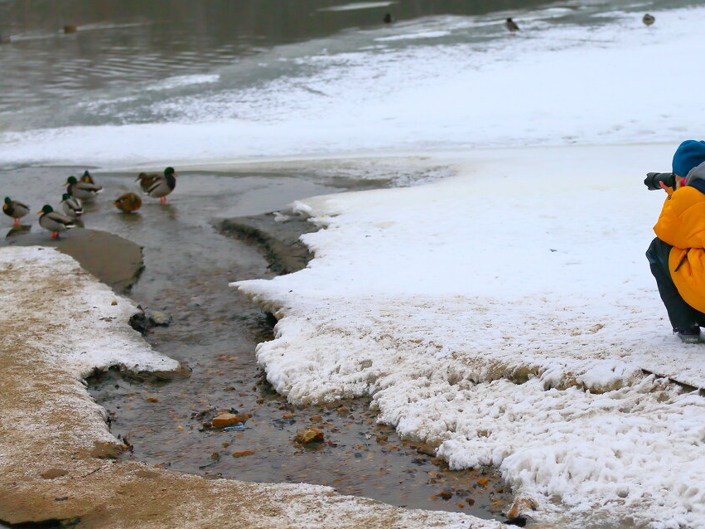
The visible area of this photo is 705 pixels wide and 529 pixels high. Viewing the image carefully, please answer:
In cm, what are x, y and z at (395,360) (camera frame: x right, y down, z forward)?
(32, 71, 694)

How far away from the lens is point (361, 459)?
593 cm

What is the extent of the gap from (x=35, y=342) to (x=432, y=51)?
1719 centimetres

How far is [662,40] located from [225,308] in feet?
56.3

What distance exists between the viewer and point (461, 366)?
21.5ft

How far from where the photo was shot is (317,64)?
2261 cm

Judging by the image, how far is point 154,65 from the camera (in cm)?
2433

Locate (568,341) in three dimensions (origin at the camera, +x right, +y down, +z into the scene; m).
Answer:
(1.52, 0.54, 6.57)

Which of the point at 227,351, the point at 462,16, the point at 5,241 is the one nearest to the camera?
the point at 227,351

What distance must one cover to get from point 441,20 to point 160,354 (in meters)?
22.8

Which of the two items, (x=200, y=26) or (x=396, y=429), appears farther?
(x=200, y=26)

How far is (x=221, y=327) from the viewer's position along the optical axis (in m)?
8.63

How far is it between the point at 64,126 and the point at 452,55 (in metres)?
9.45

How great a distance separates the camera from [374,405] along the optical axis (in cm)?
657

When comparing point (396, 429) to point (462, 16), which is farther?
point (462, 16)

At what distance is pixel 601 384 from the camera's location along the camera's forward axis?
5893mm

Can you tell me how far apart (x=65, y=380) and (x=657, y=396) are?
4.33 metres

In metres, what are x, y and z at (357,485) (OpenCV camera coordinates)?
(0.03, 1.31, 5.61)

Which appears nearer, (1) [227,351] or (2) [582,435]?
(2) [582,435]

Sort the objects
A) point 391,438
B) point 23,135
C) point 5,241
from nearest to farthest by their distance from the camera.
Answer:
point 391,438 → point 5,241 → point 23,135

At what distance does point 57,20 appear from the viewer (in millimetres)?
34197

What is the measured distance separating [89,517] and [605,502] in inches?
109

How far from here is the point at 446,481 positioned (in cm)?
554
